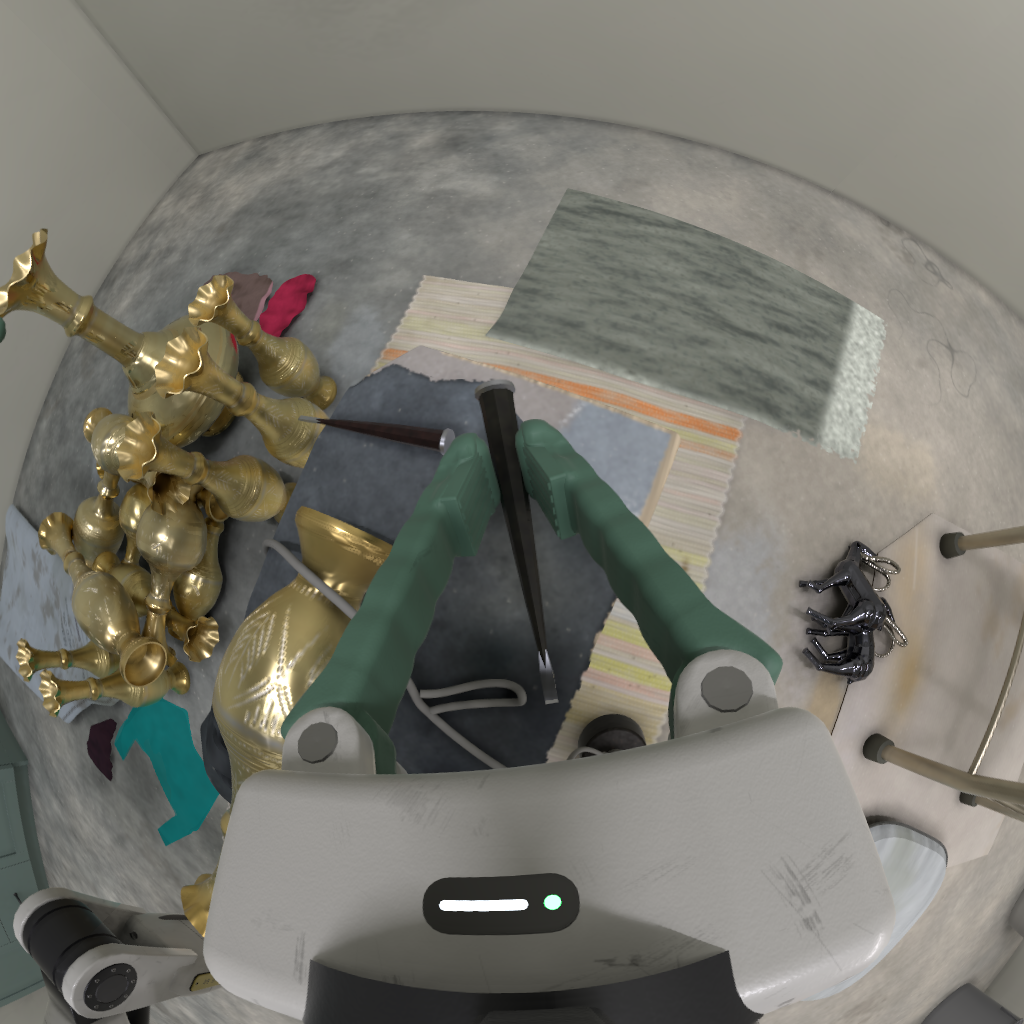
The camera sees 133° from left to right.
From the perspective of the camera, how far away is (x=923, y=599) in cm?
45.1

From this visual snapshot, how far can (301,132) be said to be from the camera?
0.841 meters

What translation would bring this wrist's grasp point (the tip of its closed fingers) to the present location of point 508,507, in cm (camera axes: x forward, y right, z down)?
(-0.4, 0.1, 1.8)

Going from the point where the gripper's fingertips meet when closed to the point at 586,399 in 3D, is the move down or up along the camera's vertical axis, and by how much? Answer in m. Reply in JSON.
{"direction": "up", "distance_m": 0.045}

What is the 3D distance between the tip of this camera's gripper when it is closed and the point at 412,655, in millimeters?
90

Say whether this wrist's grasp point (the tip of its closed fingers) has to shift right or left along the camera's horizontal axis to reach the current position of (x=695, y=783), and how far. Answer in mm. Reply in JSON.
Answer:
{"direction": "right", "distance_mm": 25}

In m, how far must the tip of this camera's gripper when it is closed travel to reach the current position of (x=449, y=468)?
0.029

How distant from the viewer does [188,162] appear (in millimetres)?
932

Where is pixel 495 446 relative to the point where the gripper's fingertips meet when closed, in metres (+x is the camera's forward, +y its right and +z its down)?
(0.000, -0.005, -0.006)

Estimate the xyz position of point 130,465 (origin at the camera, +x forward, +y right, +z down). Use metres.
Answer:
(0.324, -0.383, -0.047)

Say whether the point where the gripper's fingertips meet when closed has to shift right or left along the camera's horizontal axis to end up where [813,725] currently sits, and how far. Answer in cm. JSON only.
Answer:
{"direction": "right", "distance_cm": 4.4}

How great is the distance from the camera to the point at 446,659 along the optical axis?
0.748 feet

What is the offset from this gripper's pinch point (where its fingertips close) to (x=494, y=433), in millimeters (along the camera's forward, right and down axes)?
(0, -5, -12)

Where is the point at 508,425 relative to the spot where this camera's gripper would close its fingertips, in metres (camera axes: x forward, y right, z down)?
(0.000, 0.000, -0.015)

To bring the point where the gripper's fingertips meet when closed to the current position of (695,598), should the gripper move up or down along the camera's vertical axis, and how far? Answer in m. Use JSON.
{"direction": "down", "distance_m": 0.038}

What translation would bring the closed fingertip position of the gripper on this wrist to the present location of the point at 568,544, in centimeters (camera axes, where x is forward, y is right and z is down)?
(5.5, 3.2, 3.7)

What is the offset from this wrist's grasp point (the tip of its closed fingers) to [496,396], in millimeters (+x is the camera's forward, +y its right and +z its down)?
(1, -4, -27)

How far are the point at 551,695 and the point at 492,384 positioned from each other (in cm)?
12.7
